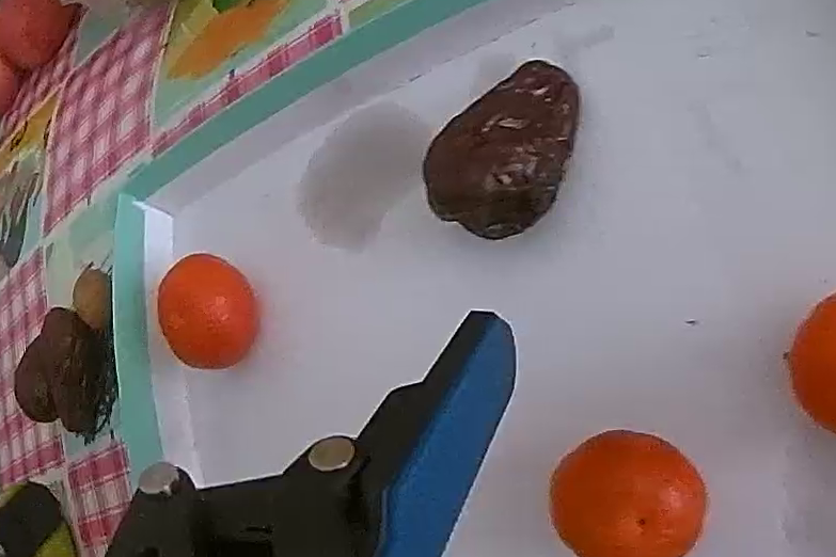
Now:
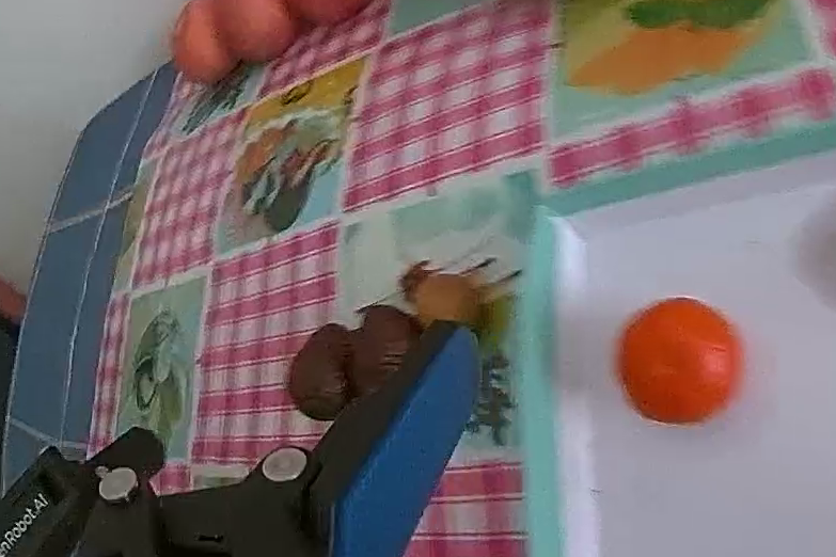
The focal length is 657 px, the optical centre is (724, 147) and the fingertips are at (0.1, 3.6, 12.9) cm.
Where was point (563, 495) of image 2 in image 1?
[163, 453]
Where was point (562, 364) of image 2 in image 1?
[154, 333]
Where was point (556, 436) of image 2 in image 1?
[153, 400]
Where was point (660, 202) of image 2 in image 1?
[203, 170]
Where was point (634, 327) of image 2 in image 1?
[162, 287]
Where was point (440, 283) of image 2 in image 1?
[88, 280]
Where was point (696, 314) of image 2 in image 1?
[205, 266]
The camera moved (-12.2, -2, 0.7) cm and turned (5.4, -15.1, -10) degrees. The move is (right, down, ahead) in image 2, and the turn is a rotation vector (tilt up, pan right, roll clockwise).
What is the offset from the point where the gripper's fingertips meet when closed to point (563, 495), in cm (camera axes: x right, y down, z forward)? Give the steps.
In image 1: (163, 453)
Lens distortion: too large to triangulate
Depth: about 18.8 cm
Right of the camera: about -5.2 cm
Down from the camera: about 11.4 cm
From the fingertips = (right, down, depth) - fingertips = (-5.2, 11.4, 18.8) - (0.1, 3.6, 12.9) = (-5.3, 7.8, 5.9) cm
Is that point where the fingertips would close? no
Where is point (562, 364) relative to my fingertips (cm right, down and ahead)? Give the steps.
In image 1: (154, 333)
Lens distortion: too large to triangulate
Depth: about 21.5 cm
Right of the camera: about -5.6 cm
Down from the camera: about 7.6 cm
From the fingertips = (right, down, depth) - fingertips = (-5.6, 7.6, 21.5) - (0.1, 3.6, 12.9) = (-5.7, 4.0, 8.6) cm
Is that point where the fingertips would close? no
